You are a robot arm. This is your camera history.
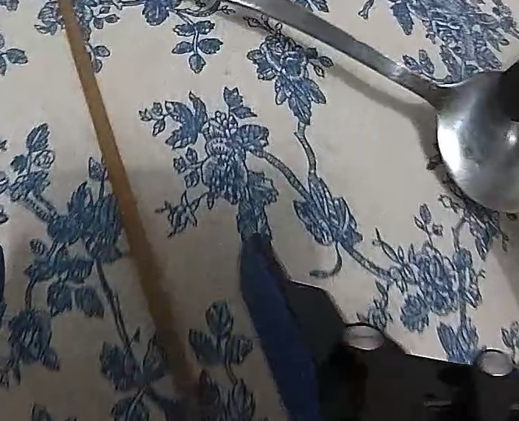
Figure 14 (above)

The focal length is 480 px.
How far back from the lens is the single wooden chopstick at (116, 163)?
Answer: 14.7 centimetres
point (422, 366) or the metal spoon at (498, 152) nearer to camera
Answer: point (422, 366)
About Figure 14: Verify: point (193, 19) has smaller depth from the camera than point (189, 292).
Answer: no
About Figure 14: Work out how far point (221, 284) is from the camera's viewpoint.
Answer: 14.1 centimetres
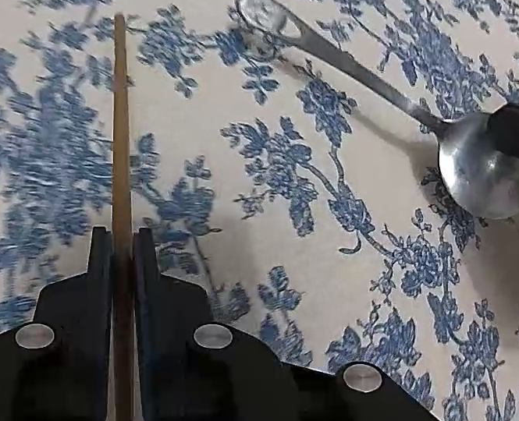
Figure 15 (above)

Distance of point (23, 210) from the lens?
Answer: 18.1 centimetres
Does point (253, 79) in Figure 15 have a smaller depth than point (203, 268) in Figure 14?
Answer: no
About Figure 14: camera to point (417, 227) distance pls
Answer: 16.1 centimetres
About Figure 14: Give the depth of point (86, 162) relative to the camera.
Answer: 14.5 centimetres
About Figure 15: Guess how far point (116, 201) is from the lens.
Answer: 13.3 centimetres
